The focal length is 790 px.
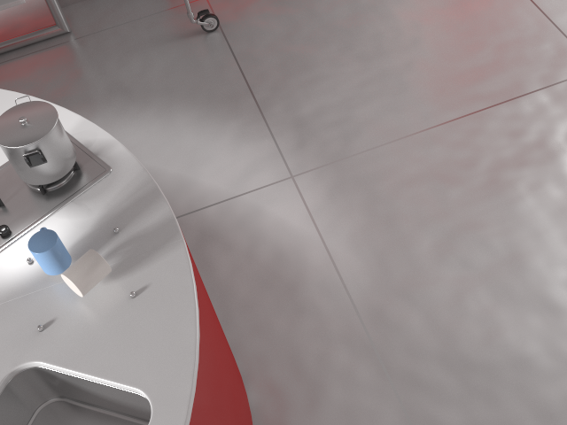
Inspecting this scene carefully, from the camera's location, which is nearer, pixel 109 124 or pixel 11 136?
pixel 11 136

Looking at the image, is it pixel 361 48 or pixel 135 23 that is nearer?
pixel 361 48

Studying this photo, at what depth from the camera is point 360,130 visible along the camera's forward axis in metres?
3.57

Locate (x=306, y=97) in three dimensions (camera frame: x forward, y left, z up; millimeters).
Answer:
(3768, -109, 546)

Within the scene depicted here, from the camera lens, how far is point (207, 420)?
196 cm

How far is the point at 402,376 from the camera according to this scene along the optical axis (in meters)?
2.75

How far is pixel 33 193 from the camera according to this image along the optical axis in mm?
2352

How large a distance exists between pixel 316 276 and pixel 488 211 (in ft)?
2.46

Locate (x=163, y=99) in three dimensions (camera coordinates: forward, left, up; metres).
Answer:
(3.92, 0.59, 0.56)

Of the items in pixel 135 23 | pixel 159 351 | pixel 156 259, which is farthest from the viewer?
pixel 135 23

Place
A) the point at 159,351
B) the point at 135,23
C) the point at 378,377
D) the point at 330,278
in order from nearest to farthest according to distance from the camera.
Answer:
the point at 159,351
the point at 378,377
the point at 330,278
the point at 135,23

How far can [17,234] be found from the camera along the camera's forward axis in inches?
88.8

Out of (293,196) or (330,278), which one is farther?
(293,196)

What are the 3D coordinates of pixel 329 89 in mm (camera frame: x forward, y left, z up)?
(3778, -219, 587)

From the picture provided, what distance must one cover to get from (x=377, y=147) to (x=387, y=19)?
91 cm

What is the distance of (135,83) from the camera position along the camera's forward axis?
403cm

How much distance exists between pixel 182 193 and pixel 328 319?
37.4 inches

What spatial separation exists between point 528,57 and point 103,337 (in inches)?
102

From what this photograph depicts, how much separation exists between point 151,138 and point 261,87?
59cm

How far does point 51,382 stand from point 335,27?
2615 mm

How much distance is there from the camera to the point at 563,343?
2727mm

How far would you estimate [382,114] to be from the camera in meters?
3.61

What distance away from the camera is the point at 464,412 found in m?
2.62
